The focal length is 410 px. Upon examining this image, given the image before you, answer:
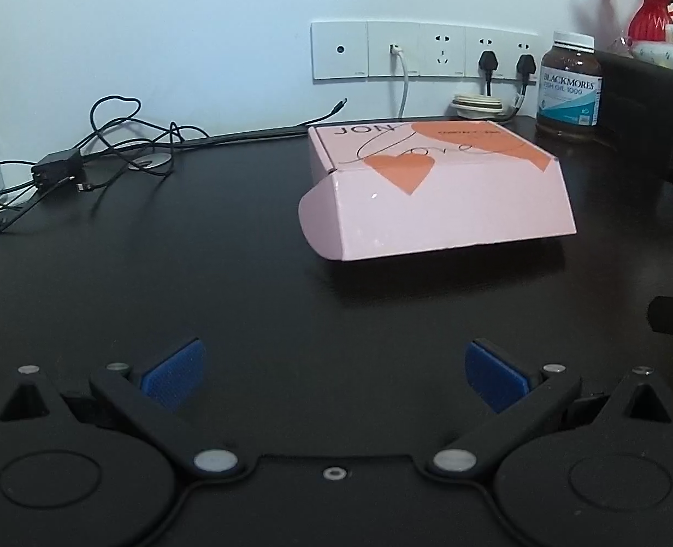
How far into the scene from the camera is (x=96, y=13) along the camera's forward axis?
0.425 m

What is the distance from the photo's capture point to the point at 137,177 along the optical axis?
42.8 cm

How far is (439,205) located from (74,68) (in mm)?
564

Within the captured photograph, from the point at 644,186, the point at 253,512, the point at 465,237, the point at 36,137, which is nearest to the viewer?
the point at 253,512

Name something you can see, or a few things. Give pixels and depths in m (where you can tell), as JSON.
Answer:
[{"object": "red vase", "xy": [654, 17]}, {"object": "dark desktop", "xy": [236, 238], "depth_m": 0.298}, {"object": "fish-oil supplement bottle", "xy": [571, 85], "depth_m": 0.457}]

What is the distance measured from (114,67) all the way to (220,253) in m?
0.422

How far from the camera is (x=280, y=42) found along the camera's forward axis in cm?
52.0

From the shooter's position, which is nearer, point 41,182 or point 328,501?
point 328,501

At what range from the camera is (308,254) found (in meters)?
0.274

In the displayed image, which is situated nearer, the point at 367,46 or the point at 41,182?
the point at 41,182

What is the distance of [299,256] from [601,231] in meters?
0.248

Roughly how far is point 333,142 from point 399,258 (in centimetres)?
10.0

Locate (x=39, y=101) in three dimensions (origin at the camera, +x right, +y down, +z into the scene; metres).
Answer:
(-0.460, -0.255, 0.463)

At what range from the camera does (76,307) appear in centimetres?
22.7

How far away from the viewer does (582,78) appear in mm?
445

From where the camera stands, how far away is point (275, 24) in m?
0.505

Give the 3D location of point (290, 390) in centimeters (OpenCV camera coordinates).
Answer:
(-2.0, 5.3, 17.9)

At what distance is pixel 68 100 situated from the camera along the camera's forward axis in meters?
0.478
